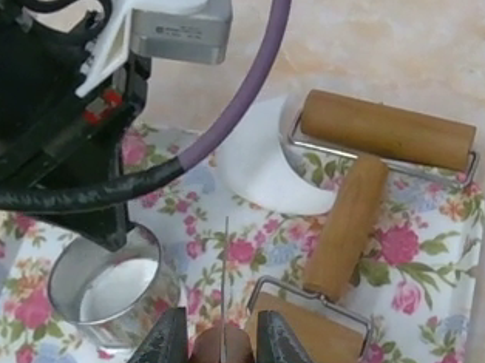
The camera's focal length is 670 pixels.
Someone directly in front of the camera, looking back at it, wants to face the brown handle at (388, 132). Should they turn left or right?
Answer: Left
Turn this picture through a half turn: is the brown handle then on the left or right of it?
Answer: Left
